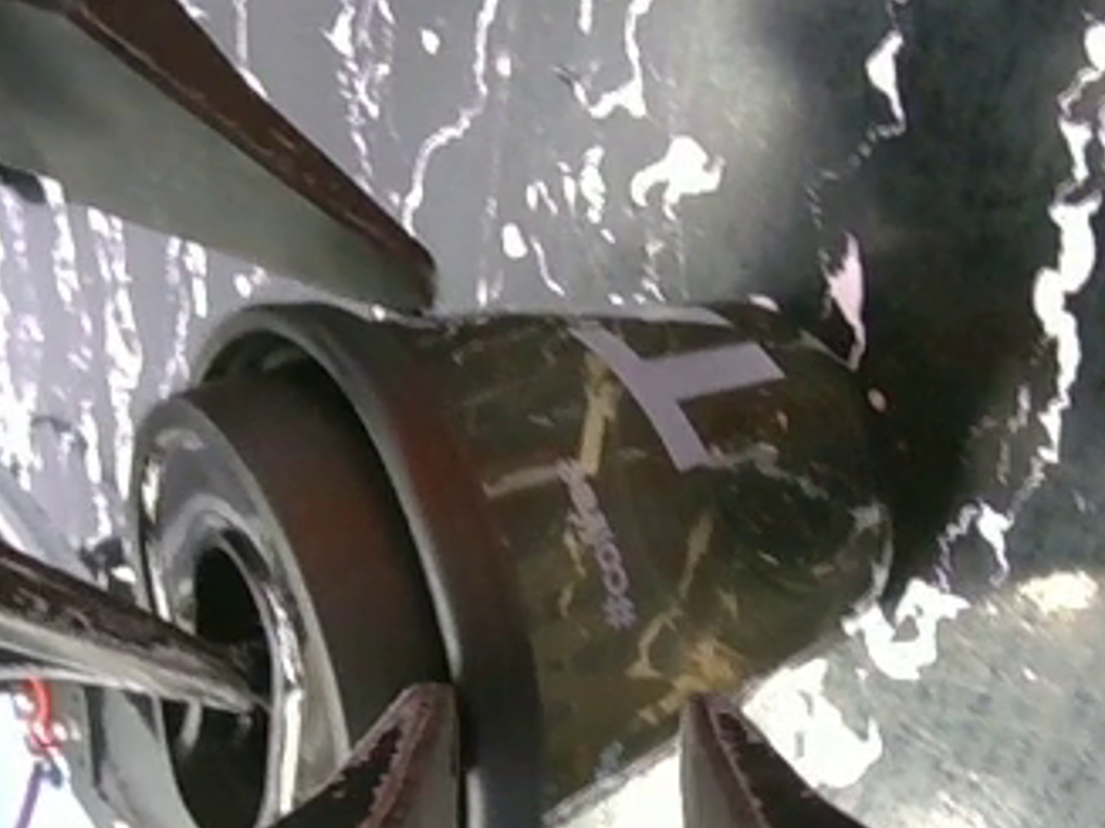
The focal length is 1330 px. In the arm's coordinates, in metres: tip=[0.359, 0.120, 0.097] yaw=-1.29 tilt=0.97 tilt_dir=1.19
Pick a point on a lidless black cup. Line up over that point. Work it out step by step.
Lidless black cup: pixel (633, 501)
Going straight down, the gripper lands at: (1017, 536)
Gap right in the picture ≈ -0.015 m
Gap up in the picture ≈ 0.017 m
Picture right, in the arm's axes = (cos(yaw), sin(yaw)) = (cos(-1.29), sin(-1.29)) = (0.277, -0.961)
Picture up, in the arm's axes = (-sin(yaw), cos(yaw)) = (0.961, 0.277)
Move = gap right * picture right + gap up * picture up = -0.015 * (0.277, -0.961) + 0.017 * (0.961, 0.277) = (0.012, 0.019) m
Target = tip + move = (0.359, 0.120) + (0.012, 0.019) = (0.371, 0.139) m
Length of the move = sqrt(0.012^2 + 0.019^2) = 0.022 m
Already lined up (within 0.02 m)? 0.022 >= 0.02, so no
